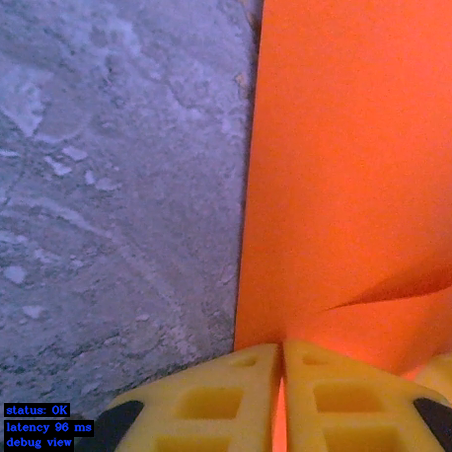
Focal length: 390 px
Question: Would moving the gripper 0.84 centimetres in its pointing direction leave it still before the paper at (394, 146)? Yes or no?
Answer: Yes.

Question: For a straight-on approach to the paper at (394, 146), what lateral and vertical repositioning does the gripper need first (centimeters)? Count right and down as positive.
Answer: +2.7, -4.8

